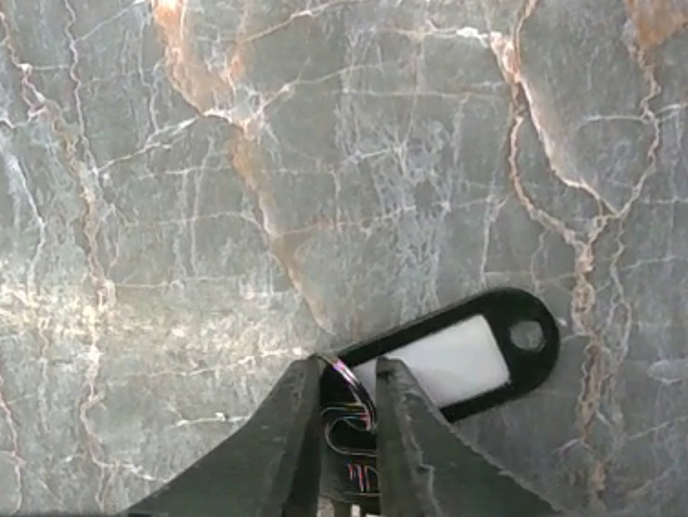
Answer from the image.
Question: Tell me the distance between the camera and the spot at pixel (92, 417).
Answer: Close to 16cm.

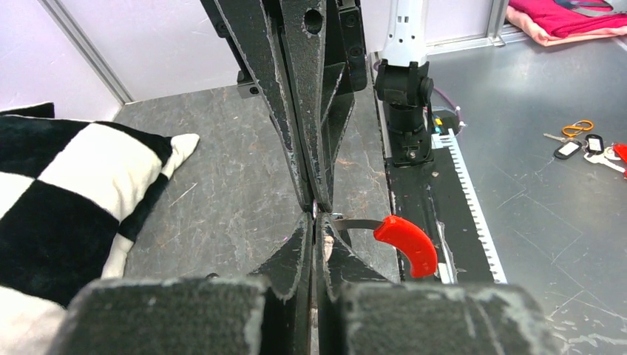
Question: Tell me the distance between the camera and the spot at pixel (421, 134).
Answer: Close to 59cm.

